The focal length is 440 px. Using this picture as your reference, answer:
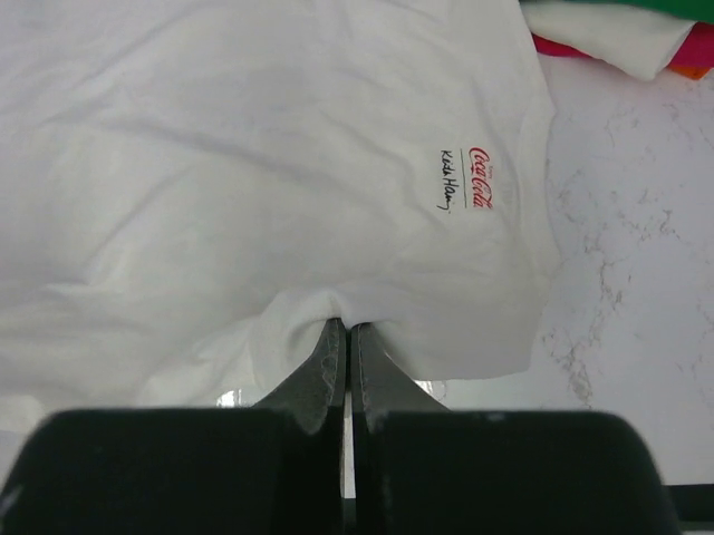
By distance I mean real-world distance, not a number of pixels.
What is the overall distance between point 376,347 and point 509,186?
1.173ft

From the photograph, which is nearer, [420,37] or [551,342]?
[551,342]

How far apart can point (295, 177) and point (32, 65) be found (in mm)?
302

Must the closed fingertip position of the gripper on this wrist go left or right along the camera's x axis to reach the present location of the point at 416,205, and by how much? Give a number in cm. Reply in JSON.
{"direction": "right", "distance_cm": 6.2}

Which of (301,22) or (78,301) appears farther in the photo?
(301,22)

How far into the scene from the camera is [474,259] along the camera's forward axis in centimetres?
41.6

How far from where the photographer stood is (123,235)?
42.4cm

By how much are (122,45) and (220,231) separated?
228 millimetres

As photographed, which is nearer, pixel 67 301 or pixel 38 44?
pixel 67 301

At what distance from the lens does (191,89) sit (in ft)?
1.453

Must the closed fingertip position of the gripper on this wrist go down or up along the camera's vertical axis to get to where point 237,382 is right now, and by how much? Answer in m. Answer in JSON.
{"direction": "down", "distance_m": 0.084}

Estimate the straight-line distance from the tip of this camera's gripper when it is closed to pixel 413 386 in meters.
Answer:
0.062

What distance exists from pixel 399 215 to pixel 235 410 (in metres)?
0.397

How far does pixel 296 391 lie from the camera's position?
8.6 centimetres

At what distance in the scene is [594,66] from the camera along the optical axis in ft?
1.440

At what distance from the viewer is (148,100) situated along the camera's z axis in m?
0.442

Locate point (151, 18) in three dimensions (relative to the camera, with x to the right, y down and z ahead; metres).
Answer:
(-0.214, -0.263, 0.453)

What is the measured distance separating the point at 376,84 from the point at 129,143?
256mm

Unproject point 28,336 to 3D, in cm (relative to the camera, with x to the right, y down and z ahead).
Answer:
(-31.5, 6.5, 41.6)

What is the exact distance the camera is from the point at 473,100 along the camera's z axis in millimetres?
437

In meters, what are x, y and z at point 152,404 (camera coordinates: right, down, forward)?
(-0.189, 0.126, 0.403)

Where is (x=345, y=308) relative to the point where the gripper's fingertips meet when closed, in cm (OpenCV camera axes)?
(-0.1, -0.7, 0.0)

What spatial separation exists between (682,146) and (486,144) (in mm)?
194

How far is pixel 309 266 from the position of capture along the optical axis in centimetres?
41.9

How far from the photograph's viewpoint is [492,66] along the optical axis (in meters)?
0.440
